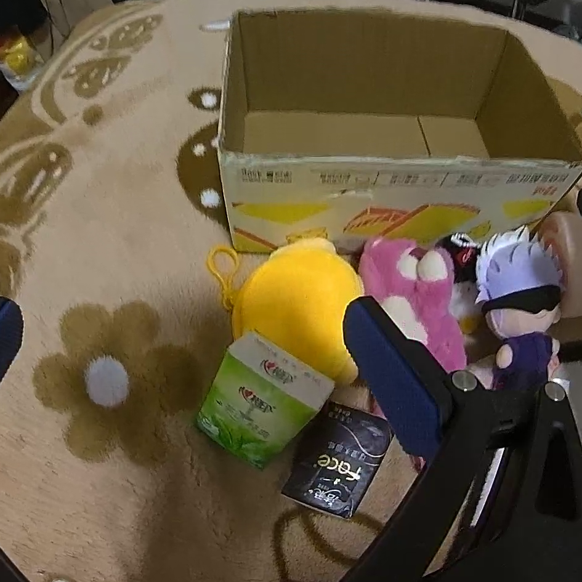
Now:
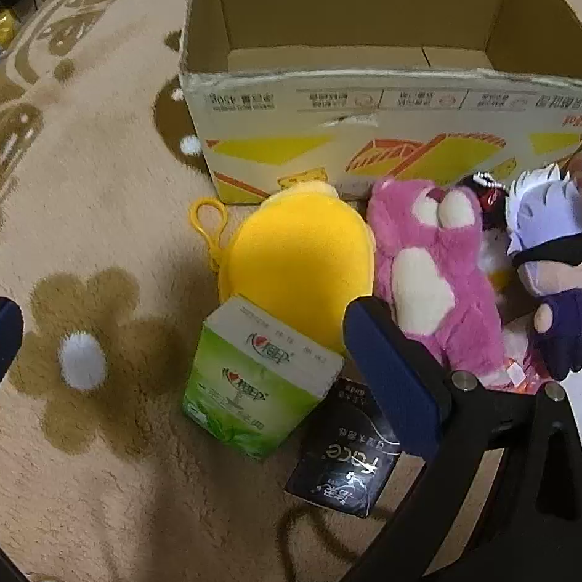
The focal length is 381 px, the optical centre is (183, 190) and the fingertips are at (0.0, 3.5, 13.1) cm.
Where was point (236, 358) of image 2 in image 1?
[251, 378]
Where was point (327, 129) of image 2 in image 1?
[331, 199]
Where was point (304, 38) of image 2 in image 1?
[314, 106]
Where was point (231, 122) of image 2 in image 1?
[254, 190]
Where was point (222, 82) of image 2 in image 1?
[253, 161]
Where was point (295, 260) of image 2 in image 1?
[298, 303]
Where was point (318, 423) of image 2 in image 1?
[309, 438]
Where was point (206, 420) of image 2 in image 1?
[218, 433]
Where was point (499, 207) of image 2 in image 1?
[472, 263]
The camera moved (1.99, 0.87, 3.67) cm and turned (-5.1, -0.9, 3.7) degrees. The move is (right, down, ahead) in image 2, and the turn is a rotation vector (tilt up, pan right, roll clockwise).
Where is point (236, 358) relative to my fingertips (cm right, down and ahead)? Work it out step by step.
Same point in image 1: (251, 378)
Lens distortion: too large to triangulate
Depth by eye ≈ 12.6 cm
Right of the camera ≈ 1.9 cm
Down from the camera ≈ 6.0 cm
From the fingertips = (right, down, depth) - fingertips = (1.9, 6.0, 12.6) - (0.0, 3.5, 13.1) = (1.9, 2.5, -0.5) cm
Between the fingers? no
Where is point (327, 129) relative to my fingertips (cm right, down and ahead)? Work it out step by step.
Same point in image 1: (331, 199)
Lens distortion: too large to triangulate
Depth by eye ≈ 15.6 cm
Right of the camera ≈ 6.3 cm
Down from the camera ≈ -2.7 cm
From the fingertips = (right, down, depth) - fingertips = (6.3, -2.7, 15.6) - (0.0, 3.5, 13.1) = (6.3, -6.2, 2.5) cm
Between the fingers? no
